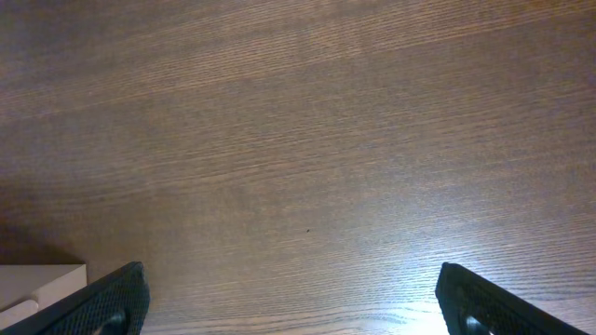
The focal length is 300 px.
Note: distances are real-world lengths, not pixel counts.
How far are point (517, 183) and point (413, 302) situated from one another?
156 mm

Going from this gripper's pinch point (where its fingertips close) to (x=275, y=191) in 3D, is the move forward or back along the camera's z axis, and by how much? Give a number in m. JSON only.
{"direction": "forward", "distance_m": 0.208}

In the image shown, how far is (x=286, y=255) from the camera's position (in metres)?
0.306

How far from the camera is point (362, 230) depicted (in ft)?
0.989

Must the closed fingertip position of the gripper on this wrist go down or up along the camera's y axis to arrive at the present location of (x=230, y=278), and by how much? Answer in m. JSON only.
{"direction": "down", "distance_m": 0.081}

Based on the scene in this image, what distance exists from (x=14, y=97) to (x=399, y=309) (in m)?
0.451

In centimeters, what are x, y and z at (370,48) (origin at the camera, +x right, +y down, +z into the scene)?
(7.2, -11.3, 29.0)

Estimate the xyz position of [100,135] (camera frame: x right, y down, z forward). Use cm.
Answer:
(-20.0, -3.2, 30.7)

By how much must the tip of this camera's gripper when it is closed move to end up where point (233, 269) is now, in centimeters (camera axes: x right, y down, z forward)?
(-6.3, 7.1, 21.5)

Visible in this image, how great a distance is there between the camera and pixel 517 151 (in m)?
0.290

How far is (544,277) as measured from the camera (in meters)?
0.297

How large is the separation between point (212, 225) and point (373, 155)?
0.579 ft

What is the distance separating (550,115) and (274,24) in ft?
0.919

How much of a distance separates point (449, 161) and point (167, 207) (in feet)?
0.937

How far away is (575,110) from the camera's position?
0.936ft

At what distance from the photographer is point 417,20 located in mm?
287

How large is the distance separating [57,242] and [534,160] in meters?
0.491

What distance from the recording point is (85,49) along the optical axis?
0.302 metres

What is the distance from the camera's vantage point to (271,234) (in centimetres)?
30.6

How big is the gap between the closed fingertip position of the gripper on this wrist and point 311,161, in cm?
20.9

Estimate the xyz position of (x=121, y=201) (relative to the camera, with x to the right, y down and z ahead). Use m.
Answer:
(-0.180, 0.036, 0.310)

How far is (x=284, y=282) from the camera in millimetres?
308
